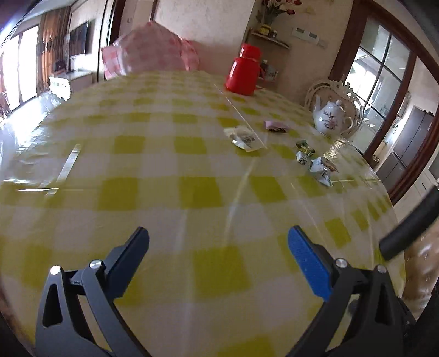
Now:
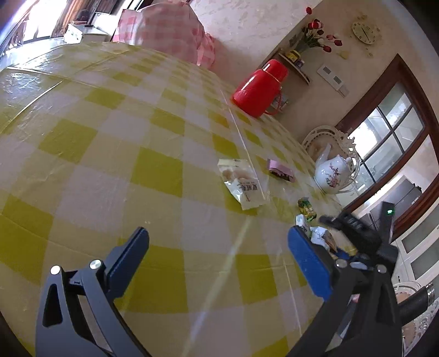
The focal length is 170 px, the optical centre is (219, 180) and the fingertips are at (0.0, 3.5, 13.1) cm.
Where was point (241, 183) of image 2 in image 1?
[242, 138]
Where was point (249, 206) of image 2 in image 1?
[251, 150]
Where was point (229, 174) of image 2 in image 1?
[234, 136]
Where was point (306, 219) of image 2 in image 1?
[305, 154]
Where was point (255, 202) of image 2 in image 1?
[256, 147]
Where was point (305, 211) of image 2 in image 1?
[304, 149]
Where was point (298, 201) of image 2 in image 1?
[296, 143]
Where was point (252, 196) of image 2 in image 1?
[253, 145]
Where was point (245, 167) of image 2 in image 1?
[244, 129]
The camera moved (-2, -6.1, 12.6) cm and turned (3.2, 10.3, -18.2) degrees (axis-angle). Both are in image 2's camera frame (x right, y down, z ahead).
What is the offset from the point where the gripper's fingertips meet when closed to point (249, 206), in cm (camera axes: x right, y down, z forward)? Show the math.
Same point in image 1: (251, 150)
Lens distortion: small
Corrected for the turn = (251, 150) rotated by (-3.2, -10.3, 18.2) degrees = (226, 167)
Parallax in y = 167 - 206 = -39 px
Pixels from centre = 167 - 180 = -13 px
Depth = (focal length * move down - pixels from centre * move ahead) / parallax = (170 * (-6.1) - (-13) * 12.6) / (-39) = (-1037 - (-163.8)) / (-39) = -873.2 / (-39) = 22.4 cm
Right of the camera = (x - centre x) * depth / focal length = (249 - 219) * 22.4 / 170 = 4.0 cm
Down from the camera = (y - centre y) * depth / focal length = (206 - 180) * 22.4 / 170 = 3.4 cm
Offset = (right, down, depth) - fingertips = (4.0, 3.4, 22.4) - (0.0, 3.5, 13.1) = (4.0, -0.1, 9.3) cm
Between the fingers? no
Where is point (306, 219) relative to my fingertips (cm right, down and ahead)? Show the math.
Same point in image 1: (305, 154)
Lens distortion: noticeable, but triangulation still works here
Corrected for the turn = (305, 154) rotated by (-3.2, -10.3, 18.2) degrees = (272, 186)
Parallax in x = 272 - 306 = -34 px
Pixels from centre = 272 - 219 = 53 px
Depth = (focal length * move right - pixels from centre * move ahead) / parallax = (170 * (-2) - 53 * 12.6) / (-34) = (-340 - 667.8) / (-34) = -1007.8 / (-34) = 29.6 cm
Right of the camera ≈ 17.0 cm
Down from the camera ≈ 7.6 cm
Offset = (right, down, depth) - fingertips = (17.0, 7.6, 29.6) - (0.0, 3.5, 13.1) = (17.0, 4.1, 16.5) cm
Between the fingers? no
